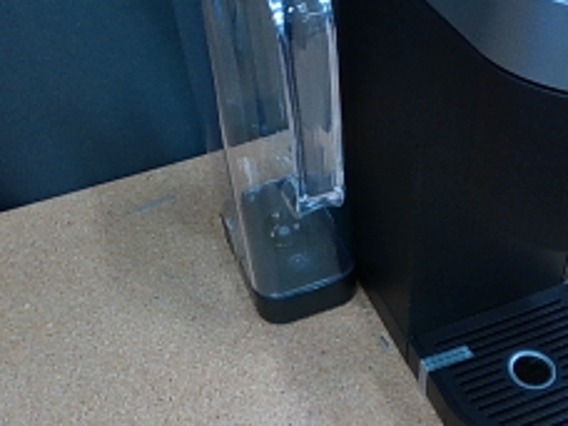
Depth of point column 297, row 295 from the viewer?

53.1 cm

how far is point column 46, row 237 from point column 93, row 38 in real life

16.6 cm

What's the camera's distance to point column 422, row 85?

34.4 cm

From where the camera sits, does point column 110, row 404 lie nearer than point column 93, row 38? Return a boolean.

true

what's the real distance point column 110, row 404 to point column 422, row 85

30.8 cm

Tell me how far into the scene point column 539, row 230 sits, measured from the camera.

31.3 cm

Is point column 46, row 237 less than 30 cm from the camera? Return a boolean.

false

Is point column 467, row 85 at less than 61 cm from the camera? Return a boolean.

true

